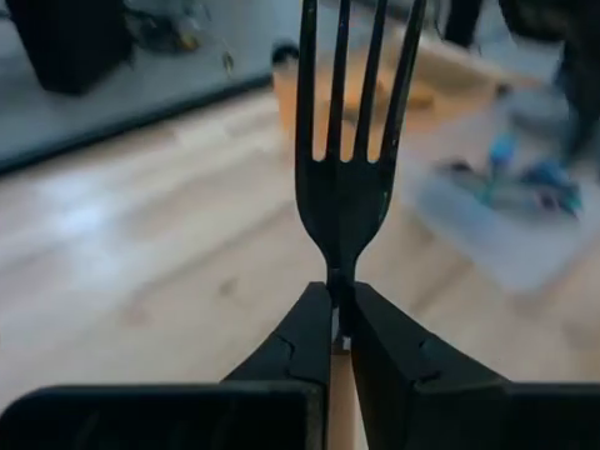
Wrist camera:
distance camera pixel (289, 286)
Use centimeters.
36.1 centimeters.
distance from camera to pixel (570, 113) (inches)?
20.7 inches.
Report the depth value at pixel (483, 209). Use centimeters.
44.1 centimeters.
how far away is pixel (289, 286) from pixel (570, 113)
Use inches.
17.6 inches.
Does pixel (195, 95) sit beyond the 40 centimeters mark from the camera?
Yes.
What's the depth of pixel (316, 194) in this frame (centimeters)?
10.2 centimeters.
